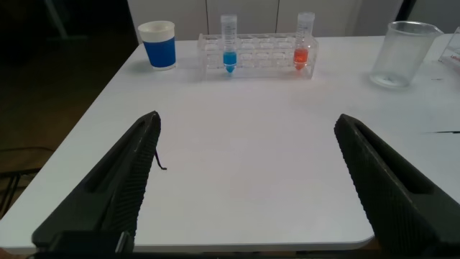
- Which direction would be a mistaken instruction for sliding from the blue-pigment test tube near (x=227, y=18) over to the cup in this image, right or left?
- Right.
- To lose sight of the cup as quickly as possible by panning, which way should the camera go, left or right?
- Right.
